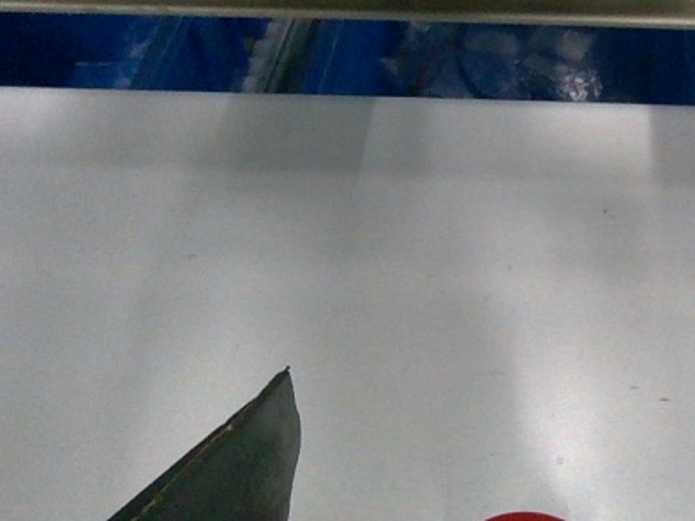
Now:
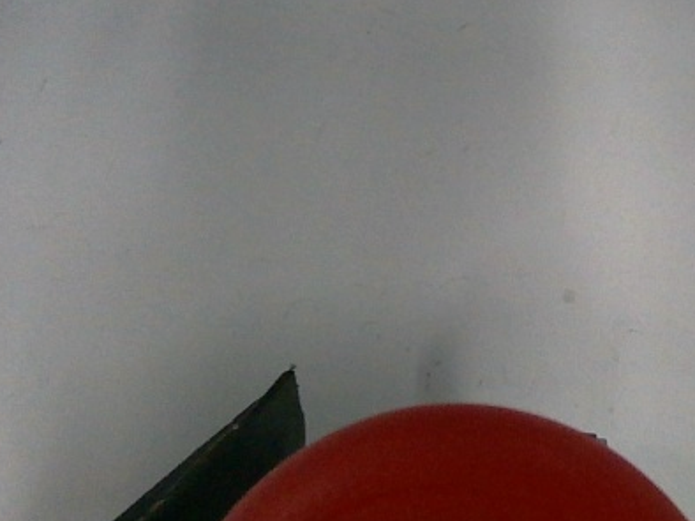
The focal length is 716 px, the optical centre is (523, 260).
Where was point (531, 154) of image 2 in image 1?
[529, 376]
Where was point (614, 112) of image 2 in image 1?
[577, 346]
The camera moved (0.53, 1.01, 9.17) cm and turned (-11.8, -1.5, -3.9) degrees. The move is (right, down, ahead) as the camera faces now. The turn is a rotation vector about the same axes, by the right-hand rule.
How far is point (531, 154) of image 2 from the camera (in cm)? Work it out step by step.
Same point in image 1: (529, 376)
Lens distortion: small
Corrected for the turn = (529, 376) rotated by (11.8, 1.5, 3.9) degrees = (545, 228)
Disparity in y = 228 - 154 = 74 px
Pixels from centre = 228 - 260 = -32 px
Depth = (focal length · move down - pixels from centre · move ahead) / disparity = (716 · 1.01 - (-32) · 9.17) / 74 = (723.16 - (-293.44)) / 74 = 1016.6 / 74 = 13.7 cm
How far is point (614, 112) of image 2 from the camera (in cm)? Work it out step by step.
Same point in image 1: (577, 346)
Lens distortion: small
Corrected for the turn = (577, 346) rotated by (11.8, 1.5, 3.9) degrees = (595, 202)
Disparity in y = 202 - 112 = 90 px
Pixels from centre = 202 - 260 = -58 px
Depth = (focal length · move down - pixels from centre · move ahead) / disparity = (716 · 1.01 - (-58) · 9.17) / 90 = (723.16 - (-531.86)) / 90 = 1255.02 / 90 = 13.9 cm
